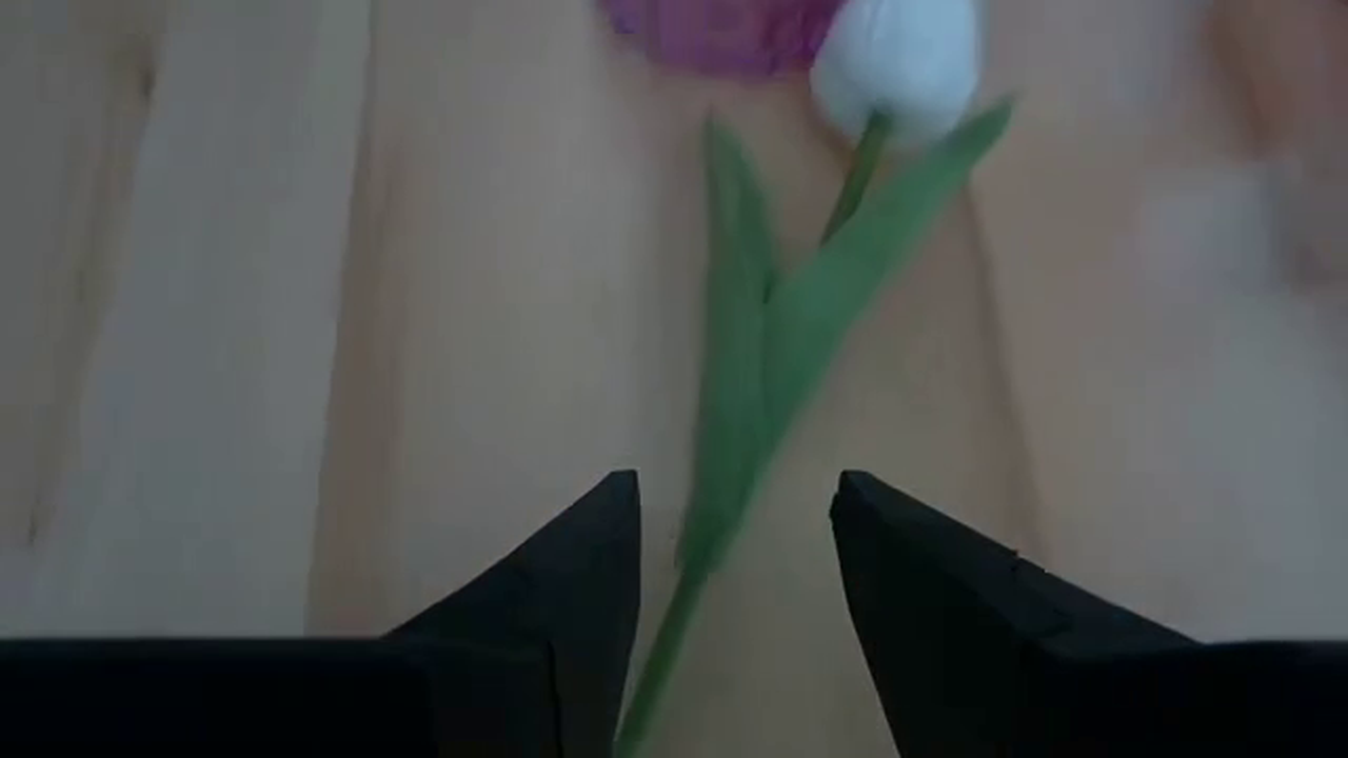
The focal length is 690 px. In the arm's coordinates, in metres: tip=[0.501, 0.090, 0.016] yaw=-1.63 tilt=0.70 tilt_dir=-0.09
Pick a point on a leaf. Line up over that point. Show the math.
Leaf: pixel (822, 297)
Where the gripper would land: (732, 517)
Error right in the image ≈ 0.018 m
Error up in the image ≈ 0.044 m
Image right, in the arm's axes = (cos(yaw), sin(yaw)) = (cos(-1.63), sin(-1.63)) = (-0.059, -0.998)
Image up, in the arm's axes = (-sin(yaw), cos(yaw)) = (0.998, -0.059)
Move = error right * image right + error up * image up = 0.018 * (-0.059, -0.998) + 0.044 * (0.998, -0.059) = (0.043, -0.021) m
Target = tip + move = (0.501, 0.090) + (0.043, -0.021) = (0.544, 0.069) m
Distance to move = sqrt(0.043^2 + (-0.021)^2) = 0.048 m
Lined up to begin with (within 0.02 m)? 0.048 >= 0.02, so no
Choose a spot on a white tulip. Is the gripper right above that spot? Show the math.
White tulip: pixel (900, 53)
Where the gripper would land: (732, 517)
Error right in the image ≈ 0.034 m
Error up in the image ≈ 0.089 m
Image right, in the arm's axes = (cos(yaw), sin(yaw)) = (cos(-1.63), sin(-1.63)) = (-0.059, -0.998)
Image up, in the arm's axes = (-sin(yaw), cos(yaw)) = (0.998, -0.059)
Move = error right * image right + error up * image up = 0.034 * (-0.059, -0.998) + 0.089 * (0.998, -0.059) = (0.087, -0.039) m
Target = tip + move = (0.501, 0.090) + (0.087, -0.039) = (0.588, 0.051) m
Distance to move = sqrt(0.087^2 + (-0.039)^2) = 0.095 m
Lined up (within 0.02 m)? 0.095 >= 0.02, so no
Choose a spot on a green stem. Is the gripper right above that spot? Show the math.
Green stem: pixel (877, 133)
Where the gripper would land: (732, 517)
Error right in the image ≈ 0.032 m
Error up in the image ≈ 0.080 m
Image right, in the arm's axes = (cos(yaw), sin(yaw)) = (cos(-1.63), sin(-1.63)) = (-0.059, -0.998)
Image up, in the arm's axes = (-sin(yaw), cos(yaw)) = (0.998, -0.059)
Move = error right * image right + error up * image up = 0.032 * (-0.059, -0.998) + 0.080 * (0.998, -0.059) = (0.078, -0.037) m
Target = tip + move = (0.501, 0.090) + (0.078, -0.037) = (0.579, 0.053) m
Distance to move = sqrt(0.078^2 + (-0.037)^2) = 0.086 m
Lined up (within 0.02 m)? 0.086 >= 0.02, so no
